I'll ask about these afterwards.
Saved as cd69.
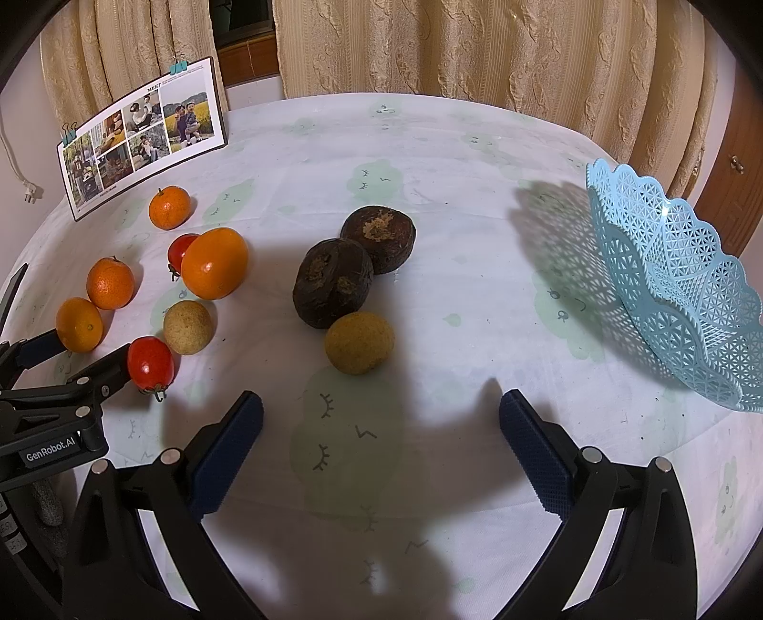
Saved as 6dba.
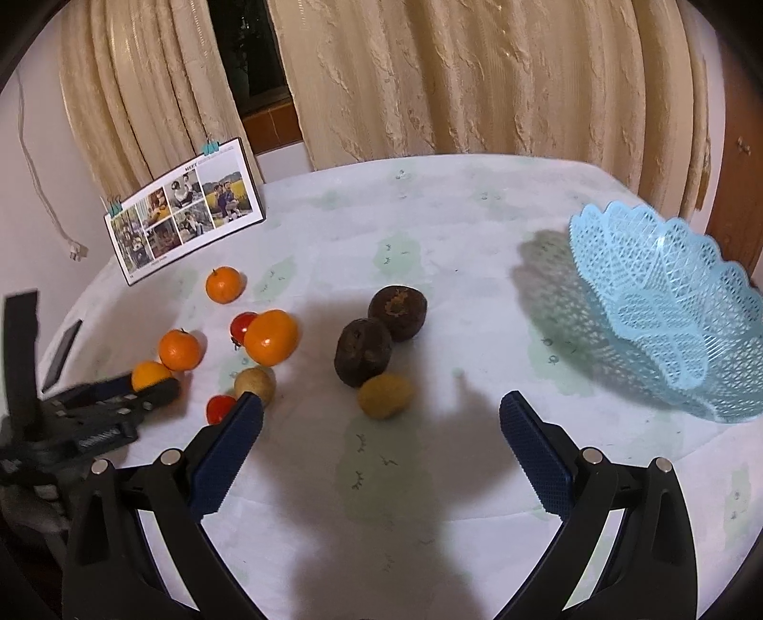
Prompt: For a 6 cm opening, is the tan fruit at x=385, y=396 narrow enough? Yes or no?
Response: yes

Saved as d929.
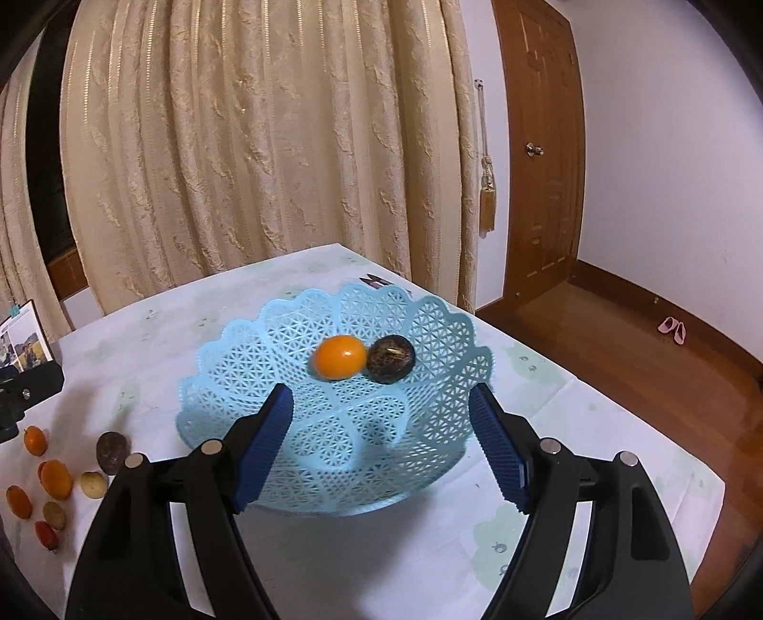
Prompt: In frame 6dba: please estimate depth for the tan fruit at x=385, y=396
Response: 15.0 cm

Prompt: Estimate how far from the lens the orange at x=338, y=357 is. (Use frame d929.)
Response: 23.1 cm

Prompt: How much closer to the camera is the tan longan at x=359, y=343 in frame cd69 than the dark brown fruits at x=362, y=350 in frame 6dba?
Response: 5.5 cm

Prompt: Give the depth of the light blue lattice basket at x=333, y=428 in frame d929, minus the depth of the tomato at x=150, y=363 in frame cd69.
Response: 9.4 cm

